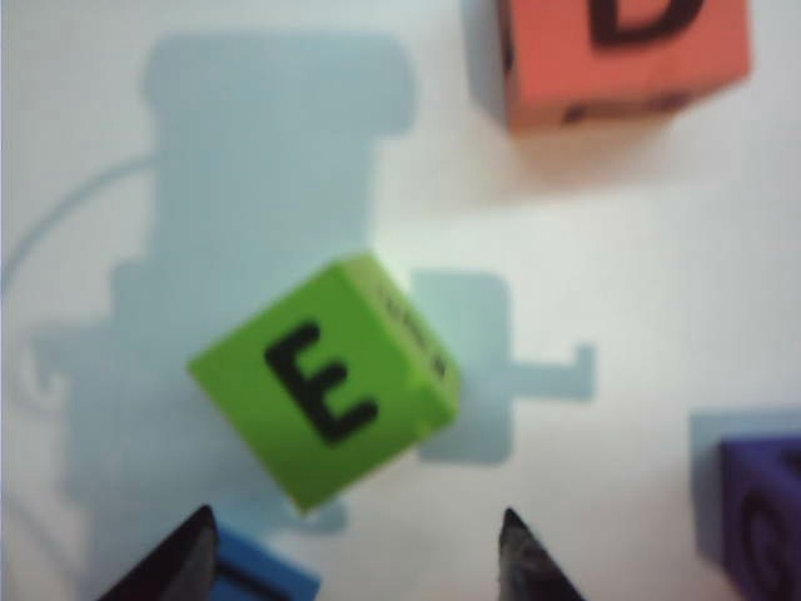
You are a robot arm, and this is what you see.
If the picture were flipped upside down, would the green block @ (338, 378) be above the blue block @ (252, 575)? No.
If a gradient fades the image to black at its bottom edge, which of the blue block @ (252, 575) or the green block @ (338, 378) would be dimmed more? The blue block.
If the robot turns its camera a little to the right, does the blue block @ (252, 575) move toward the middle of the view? No.
